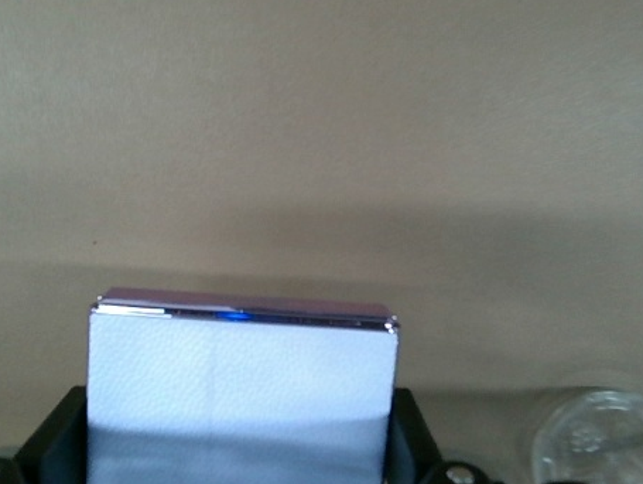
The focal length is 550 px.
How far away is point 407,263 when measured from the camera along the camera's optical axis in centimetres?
21.9

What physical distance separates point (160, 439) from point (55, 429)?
2.4 centimetres

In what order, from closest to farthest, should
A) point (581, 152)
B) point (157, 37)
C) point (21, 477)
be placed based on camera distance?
1. point (21, 477)
2. point (157, 37)
3. point (581, 152)

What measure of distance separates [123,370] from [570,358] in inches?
7.11

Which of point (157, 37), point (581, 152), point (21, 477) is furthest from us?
point (581, 152)

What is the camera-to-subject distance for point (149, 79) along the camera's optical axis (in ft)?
0.65

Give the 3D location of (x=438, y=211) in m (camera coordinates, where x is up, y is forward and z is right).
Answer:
(0.012, 0.216, 0.045)

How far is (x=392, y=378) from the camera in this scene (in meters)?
0.13

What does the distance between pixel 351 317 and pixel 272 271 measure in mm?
85

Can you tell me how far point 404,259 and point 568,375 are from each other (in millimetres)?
84

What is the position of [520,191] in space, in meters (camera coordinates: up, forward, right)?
(0.020, 0.218, 0.077)

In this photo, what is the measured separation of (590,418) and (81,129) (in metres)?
0.23

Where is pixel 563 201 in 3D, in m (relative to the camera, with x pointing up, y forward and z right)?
(0.016, 0.221, 0.095)

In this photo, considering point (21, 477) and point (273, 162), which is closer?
point (21, 477)

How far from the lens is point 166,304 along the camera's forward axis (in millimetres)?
129

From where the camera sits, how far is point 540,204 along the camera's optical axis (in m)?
0.22

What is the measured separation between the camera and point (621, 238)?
22.6 cm

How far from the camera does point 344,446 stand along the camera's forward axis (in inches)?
5.30

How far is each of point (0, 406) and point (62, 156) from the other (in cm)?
10.4

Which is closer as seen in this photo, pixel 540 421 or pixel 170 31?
pixel 170 31

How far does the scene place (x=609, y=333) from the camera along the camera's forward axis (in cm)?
23.1

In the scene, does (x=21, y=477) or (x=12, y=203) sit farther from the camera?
(x=12, y=203)

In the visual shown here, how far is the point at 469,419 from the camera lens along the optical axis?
23.2cm
